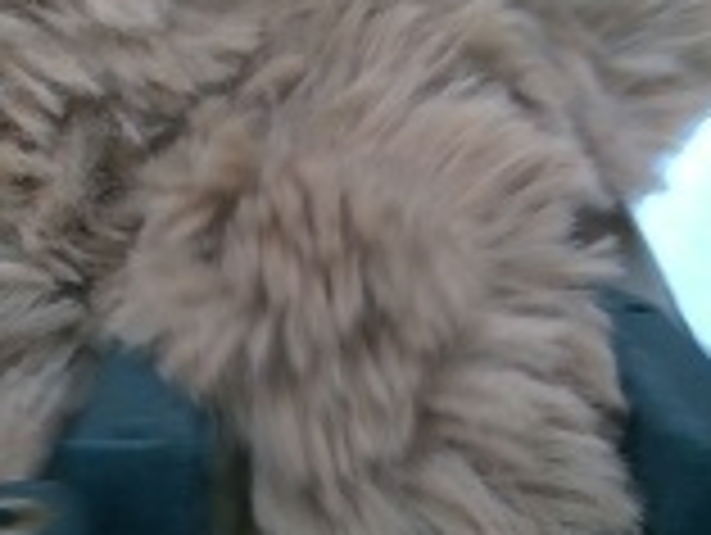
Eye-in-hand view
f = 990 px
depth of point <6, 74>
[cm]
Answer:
Roughly 9.4 centimetres.
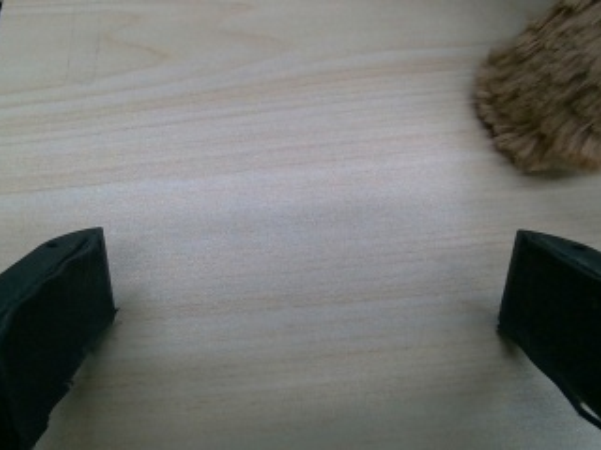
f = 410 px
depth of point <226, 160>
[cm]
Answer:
Roughly 11.8 centimetres.
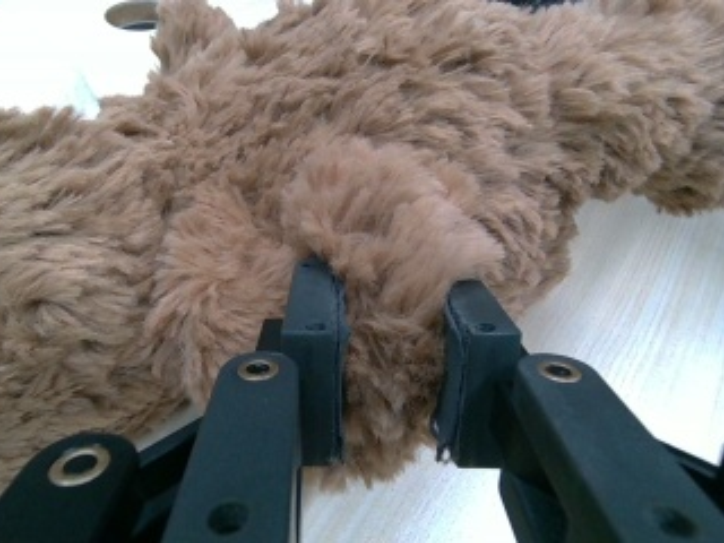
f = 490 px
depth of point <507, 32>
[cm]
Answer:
Roughly 13.6 centimetres.
